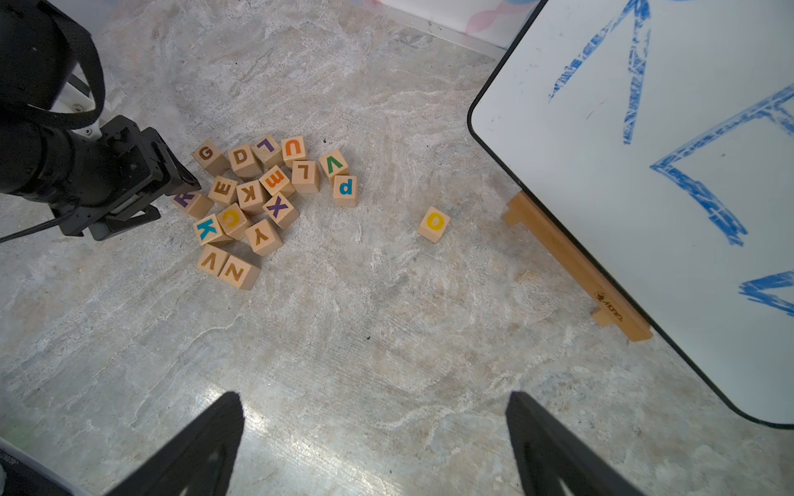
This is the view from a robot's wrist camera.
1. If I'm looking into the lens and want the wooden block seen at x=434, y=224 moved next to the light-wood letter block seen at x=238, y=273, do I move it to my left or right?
Right.
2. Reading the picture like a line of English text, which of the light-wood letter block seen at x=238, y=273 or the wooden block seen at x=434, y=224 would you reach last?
The wooden block.
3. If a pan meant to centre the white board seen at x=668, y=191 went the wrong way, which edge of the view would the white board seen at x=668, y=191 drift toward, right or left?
Right.
